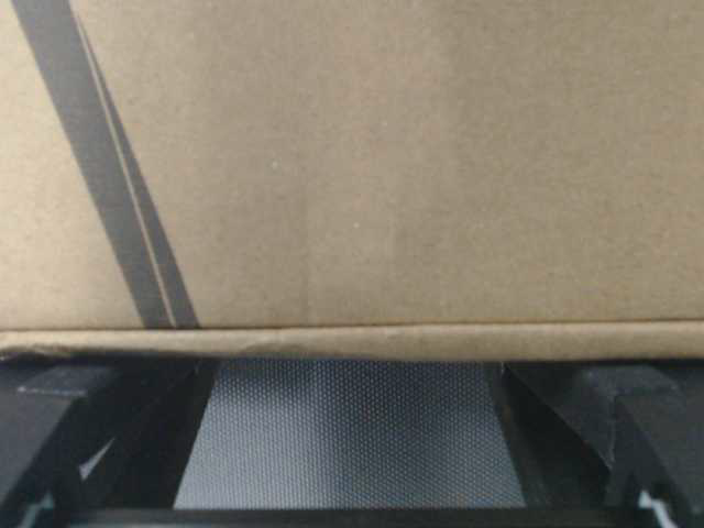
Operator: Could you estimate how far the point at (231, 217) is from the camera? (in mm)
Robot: 94 millimeters
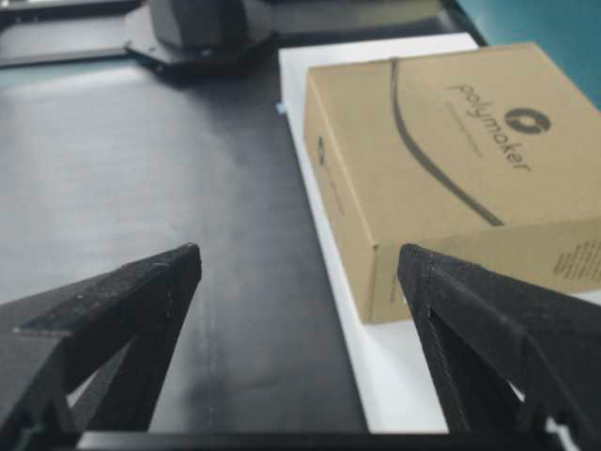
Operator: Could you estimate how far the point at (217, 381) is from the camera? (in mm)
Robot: 421 millimeters
